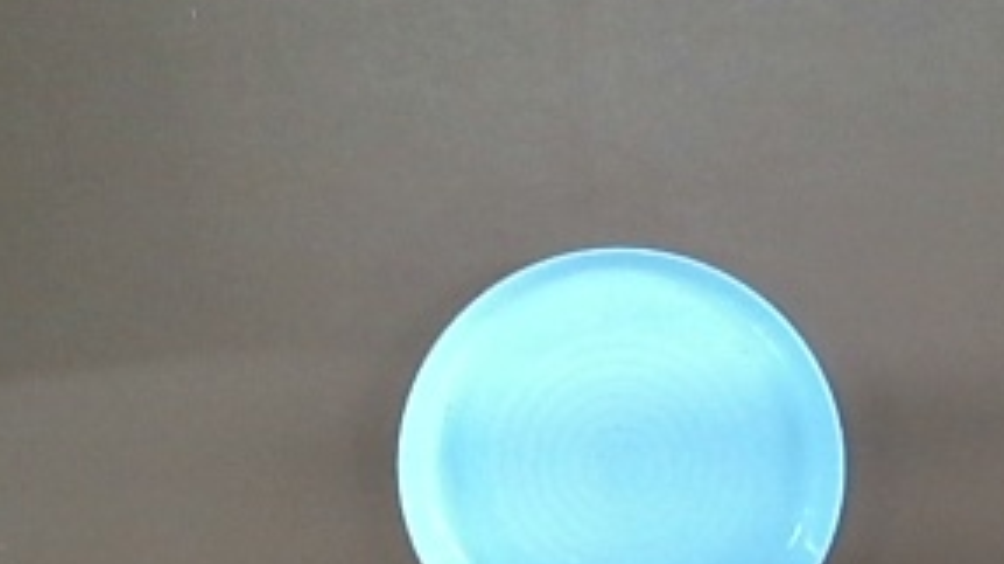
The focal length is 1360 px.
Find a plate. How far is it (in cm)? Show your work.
Pixel: (617, 450)
Edge pixels: (400, 467), (844, 467)
Size in pixels = 844 - 400 = 444 px
Actual size ≈ 18.5 cm
Distance = focal length · actual size / size in pixels = 1360 · 18.5 / 444 = 56.7 cm
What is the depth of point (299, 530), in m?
0.590
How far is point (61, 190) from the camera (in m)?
0.562
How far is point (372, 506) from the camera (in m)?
0.587
